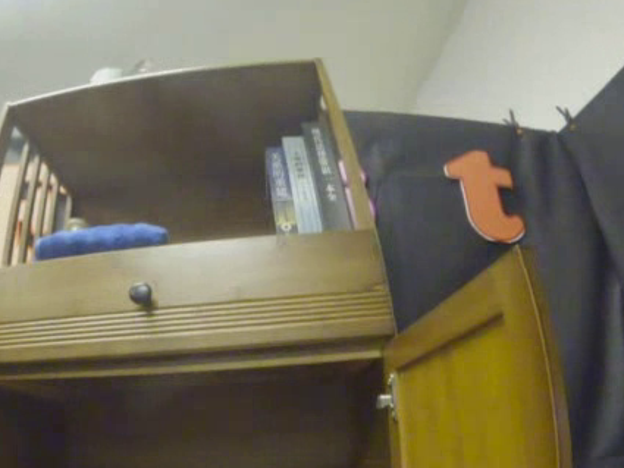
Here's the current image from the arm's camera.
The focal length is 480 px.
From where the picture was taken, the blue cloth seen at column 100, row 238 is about 55.6 centimetres away.
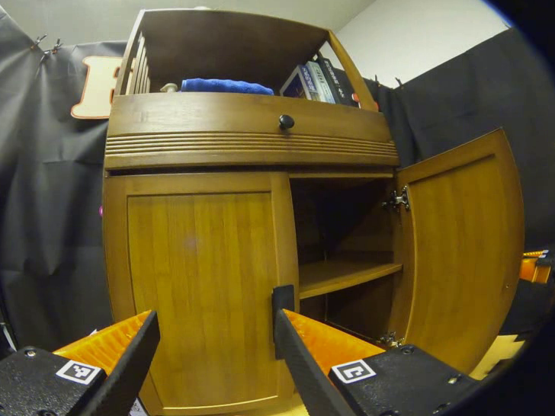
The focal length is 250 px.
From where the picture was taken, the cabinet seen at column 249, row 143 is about 34.2 centimetres away.
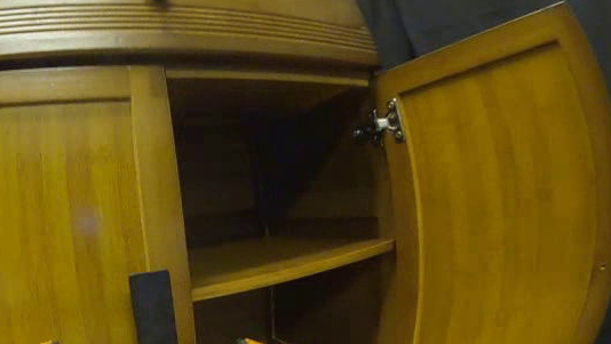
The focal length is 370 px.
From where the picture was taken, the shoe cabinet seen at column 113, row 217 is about 23.9 centimetres away.
